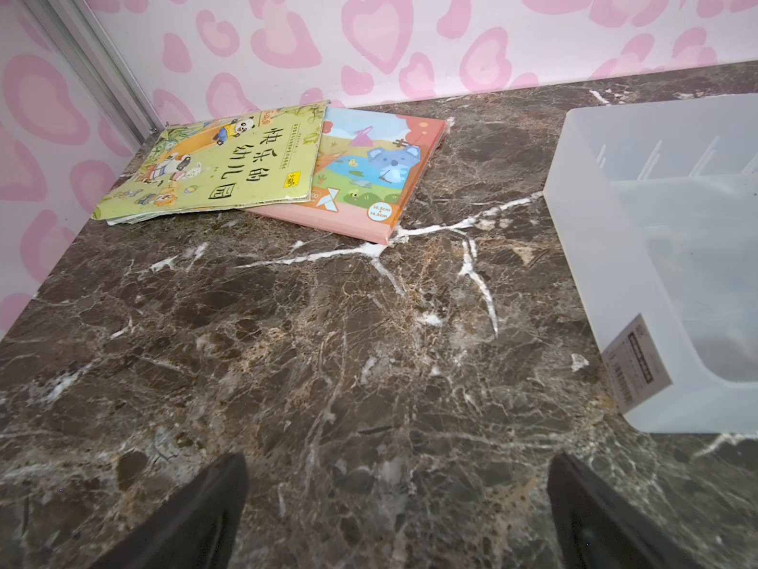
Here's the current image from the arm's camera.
TCP lateral offset to the storage box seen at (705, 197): right by 8 inches
the storage box distance along gripper axis: 6 inches
Up/down (gripper camera) from the tool axis to the storage box: up
